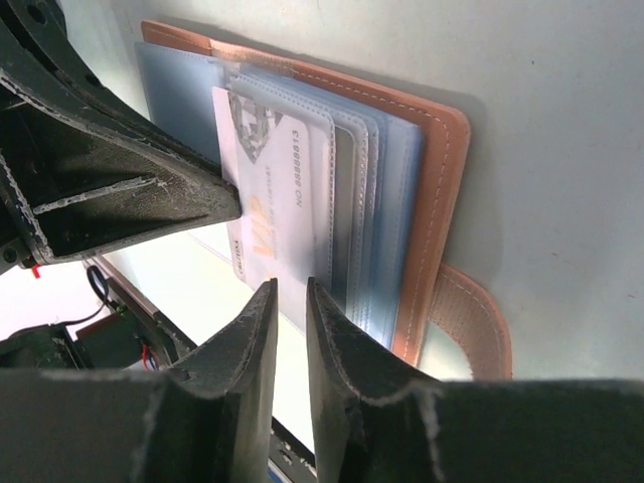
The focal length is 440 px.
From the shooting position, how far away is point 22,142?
0.155 metres

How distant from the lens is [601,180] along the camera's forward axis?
0.082 m

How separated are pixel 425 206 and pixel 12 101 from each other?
0.150 meters

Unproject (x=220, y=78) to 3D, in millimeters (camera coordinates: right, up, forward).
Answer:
(-36, 57, 150)

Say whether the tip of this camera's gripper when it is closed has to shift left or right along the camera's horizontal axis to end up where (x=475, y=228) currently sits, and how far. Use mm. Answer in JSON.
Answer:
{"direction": "right", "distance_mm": 47}

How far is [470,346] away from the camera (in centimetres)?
12.1

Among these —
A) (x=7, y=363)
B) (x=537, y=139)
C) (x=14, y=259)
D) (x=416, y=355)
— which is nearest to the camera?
(x=537, y=139)

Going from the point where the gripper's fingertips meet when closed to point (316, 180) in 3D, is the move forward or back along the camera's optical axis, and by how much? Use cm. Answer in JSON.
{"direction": "back", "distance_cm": 2.2}

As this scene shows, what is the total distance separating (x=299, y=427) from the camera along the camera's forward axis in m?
0.253

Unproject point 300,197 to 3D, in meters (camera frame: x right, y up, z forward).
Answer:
(-0.007, 0.014, 0.136)

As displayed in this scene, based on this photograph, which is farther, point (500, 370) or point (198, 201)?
point (198, 201)

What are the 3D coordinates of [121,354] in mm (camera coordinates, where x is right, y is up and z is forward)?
(-215, -121, 450)

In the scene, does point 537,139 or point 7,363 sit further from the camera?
point 7,363

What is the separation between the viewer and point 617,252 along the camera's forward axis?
0.084 m

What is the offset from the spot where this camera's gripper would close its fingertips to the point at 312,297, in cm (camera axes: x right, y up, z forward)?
(0.8, 0.1, -2.2)

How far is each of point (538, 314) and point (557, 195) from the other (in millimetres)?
29

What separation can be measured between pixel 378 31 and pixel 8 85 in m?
0.124

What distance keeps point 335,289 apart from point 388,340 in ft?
0.076

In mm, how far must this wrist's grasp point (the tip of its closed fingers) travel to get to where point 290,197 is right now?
32

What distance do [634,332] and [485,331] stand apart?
0.033 metres

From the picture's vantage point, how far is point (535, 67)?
8.2 cm

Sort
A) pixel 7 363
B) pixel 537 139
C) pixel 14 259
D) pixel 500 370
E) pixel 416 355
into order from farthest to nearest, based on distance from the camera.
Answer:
pixel 7 363
pixel 14 259
pixel 416 355
pixel 500 370
pixel 537 139

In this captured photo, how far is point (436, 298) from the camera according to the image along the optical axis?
12.4cm

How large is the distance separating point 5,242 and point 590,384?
190 mm

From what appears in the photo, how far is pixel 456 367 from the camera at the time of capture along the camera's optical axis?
0.128 m

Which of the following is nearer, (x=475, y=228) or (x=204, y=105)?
(x=475, y=228)

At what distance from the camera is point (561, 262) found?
93 millimetres
